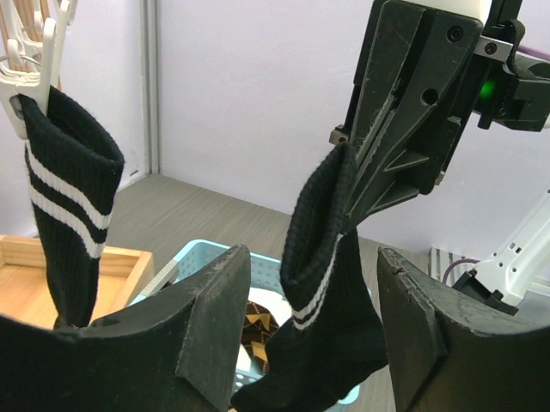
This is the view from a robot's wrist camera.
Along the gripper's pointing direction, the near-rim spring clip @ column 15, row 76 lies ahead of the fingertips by 6 centimetres.
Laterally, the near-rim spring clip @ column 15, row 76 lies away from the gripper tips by 12 centimetres to the left.
